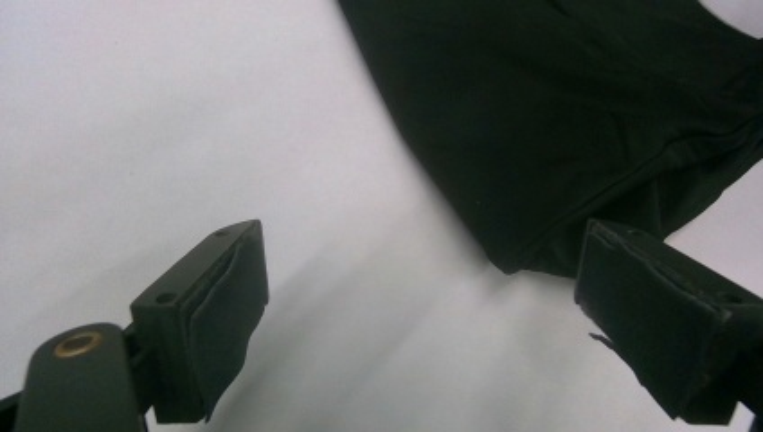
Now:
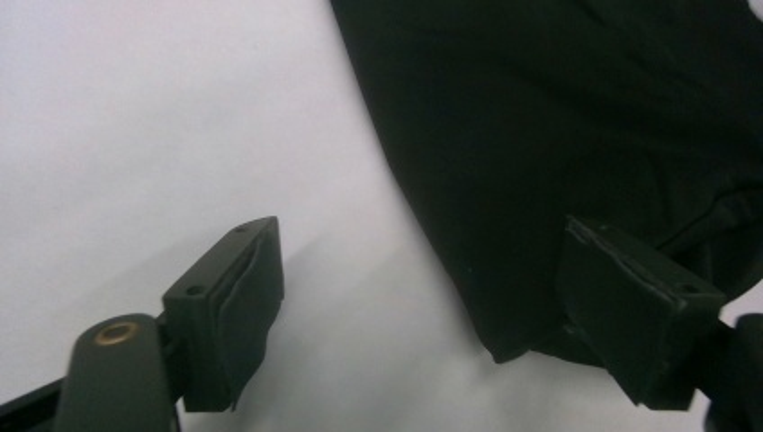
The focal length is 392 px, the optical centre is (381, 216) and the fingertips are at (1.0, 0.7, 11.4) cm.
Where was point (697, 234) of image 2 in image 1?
[649, 173]
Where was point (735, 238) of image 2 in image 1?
[678, 177]
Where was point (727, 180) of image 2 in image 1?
[674, 131]
